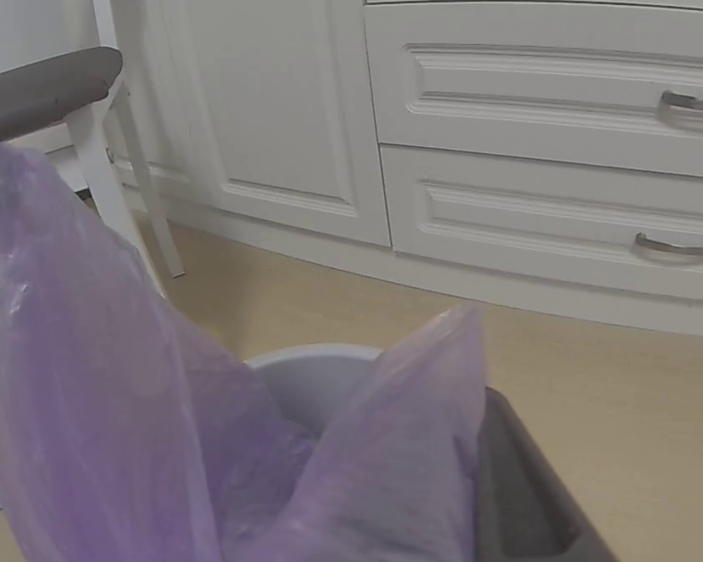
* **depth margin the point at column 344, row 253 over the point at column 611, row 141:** 358 mm.
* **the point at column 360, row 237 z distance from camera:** 695 mm.
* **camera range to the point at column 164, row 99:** 744 mm.
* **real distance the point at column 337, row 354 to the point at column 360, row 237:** 397 mm.
